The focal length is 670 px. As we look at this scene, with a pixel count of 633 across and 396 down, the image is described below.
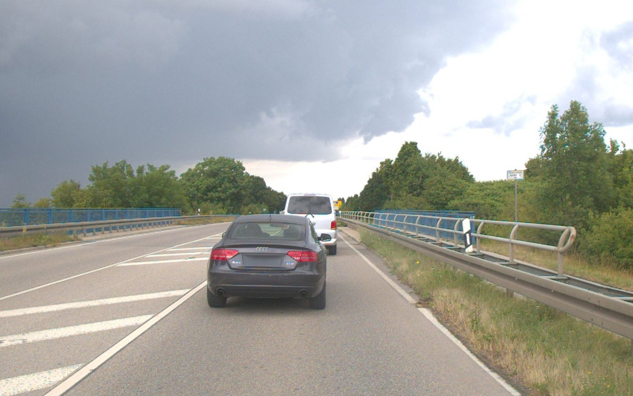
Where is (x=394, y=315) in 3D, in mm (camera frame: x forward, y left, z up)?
(9706, -1130, -1636)

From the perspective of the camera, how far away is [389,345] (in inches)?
301

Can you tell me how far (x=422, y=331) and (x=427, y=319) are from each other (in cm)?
105

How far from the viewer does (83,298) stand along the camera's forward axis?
1096cm

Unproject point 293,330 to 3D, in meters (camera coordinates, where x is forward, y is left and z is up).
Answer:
(8.50, 0.29, -1.61)

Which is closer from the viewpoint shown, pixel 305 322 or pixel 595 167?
pixel 305 322

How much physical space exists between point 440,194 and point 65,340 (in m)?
50.4

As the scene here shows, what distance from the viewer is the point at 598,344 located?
630 cm

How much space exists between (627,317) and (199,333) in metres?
4.84

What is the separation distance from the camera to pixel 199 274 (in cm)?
1514

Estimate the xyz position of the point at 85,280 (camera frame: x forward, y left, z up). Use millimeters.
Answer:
(13770, 4749, -1613)

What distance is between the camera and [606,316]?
6087 millimetres

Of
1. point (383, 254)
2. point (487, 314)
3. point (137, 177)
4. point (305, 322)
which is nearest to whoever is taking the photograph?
point (487, 314)

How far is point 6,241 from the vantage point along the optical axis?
21.8 m

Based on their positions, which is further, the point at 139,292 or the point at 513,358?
the point at 139,292

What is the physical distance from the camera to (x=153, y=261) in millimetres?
18459

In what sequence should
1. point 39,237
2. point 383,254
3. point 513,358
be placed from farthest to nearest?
point 39,237
point 383,254
point 513,358

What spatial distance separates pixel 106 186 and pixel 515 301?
48105mm

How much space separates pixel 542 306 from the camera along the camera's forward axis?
8002mm

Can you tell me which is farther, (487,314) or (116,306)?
(116,306)

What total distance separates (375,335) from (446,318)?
1.63 metres

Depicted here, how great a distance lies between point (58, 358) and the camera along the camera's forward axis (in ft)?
22.1

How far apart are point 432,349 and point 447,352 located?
0.74ft
